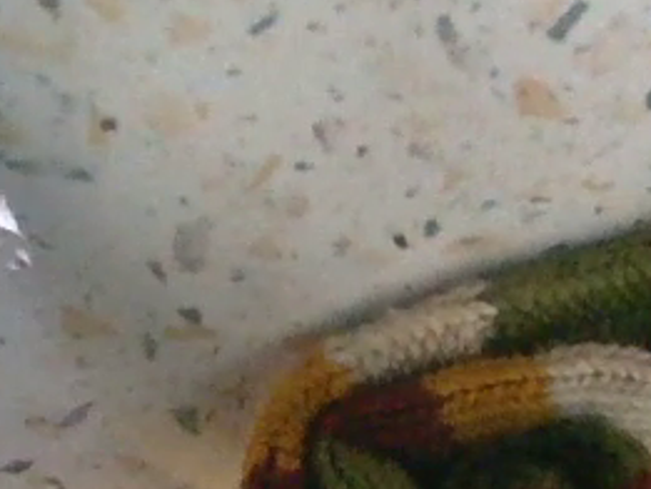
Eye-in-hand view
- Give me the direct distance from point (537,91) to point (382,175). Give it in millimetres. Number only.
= 12
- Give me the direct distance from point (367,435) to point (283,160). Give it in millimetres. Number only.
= 23
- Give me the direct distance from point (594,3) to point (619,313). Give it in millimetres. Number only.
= 26
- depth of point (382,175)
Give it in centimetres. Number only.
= 6.6
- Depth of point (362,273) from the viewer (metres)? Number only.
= 0.072
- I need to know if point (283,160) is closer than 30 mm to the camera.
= no
